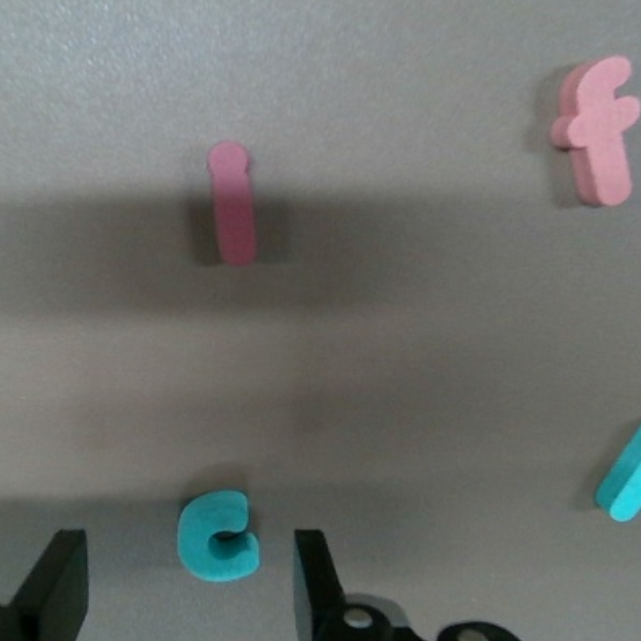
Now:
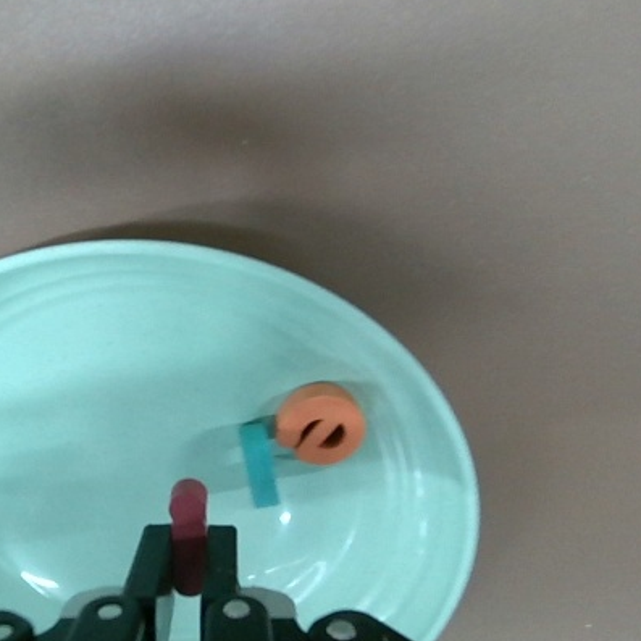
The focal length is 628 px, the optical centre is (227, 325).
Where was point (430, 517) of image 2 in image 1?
out of view
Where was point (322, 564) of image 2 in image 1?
out of view
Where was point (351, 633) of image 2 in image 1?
on the gripper
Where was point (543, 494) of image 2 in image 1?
out of view
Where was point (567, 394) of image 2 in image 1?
out of view
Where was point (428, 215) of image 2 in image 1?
out of view
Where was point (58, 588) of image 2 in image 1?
out of view
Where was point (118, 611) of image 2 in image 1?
on the gripper
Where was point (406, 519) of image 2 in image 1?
out of view
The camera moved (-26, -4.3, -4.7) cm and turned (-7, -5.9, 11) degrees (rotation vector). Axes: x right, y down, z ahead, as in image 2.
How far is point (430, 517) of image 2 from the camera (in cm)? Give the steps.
Same point in image 1: out of view, so can't triangulate
Depth by eye ≈ 19.4 cm
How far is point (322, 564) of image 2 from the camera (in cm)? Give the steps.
Same point in image 1: out of view, so can't triangulate
Depth by eye ≈ 21.2 cm
